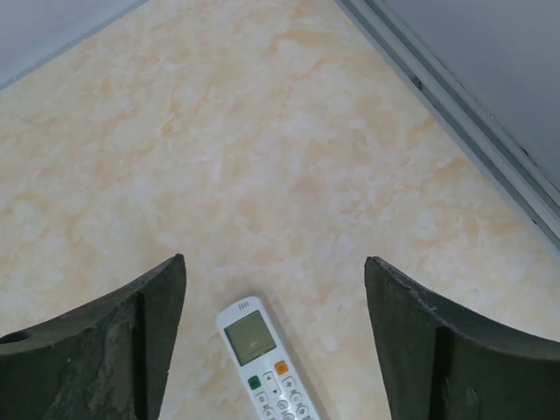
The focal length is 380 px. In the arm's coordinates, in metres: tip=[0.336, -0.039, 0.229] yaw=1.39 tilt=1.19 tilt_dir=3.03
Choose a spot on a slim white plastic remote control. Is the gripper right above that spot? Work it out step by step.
Slim white plastic remote control: pixel (283, 402)
Going straight down, the gripper lands at: (317, 305)
Gap right in the picture: about -0.029 m
Gap up in the picture: about -0.081 m
Picture right, in the arm's axes = (cos(yaw), sin(yaw)) = (cos(1.39), sin(1.39)) = (0.180, 0.984)
Picture up, in the arm's axes = (-sin(yaw), cos(yaw)) = (-0.984, 0.180)
Move = gap right * picture right + gap up * picture up = -0.029 * (0.180, 0.984) + (-0.081) * (-0.984, 0.180) = (0.074, -0.043) m
Target = tip + move = (0.336, -0.039) + (0.074, -0.043) = (0.410, -0.082) m
Distance to move = sqrt(0.074^2 + (-0.043)^2) = 0.086 m
Lined up (within 0.02 m)? 0.086 >= 0.02, so no
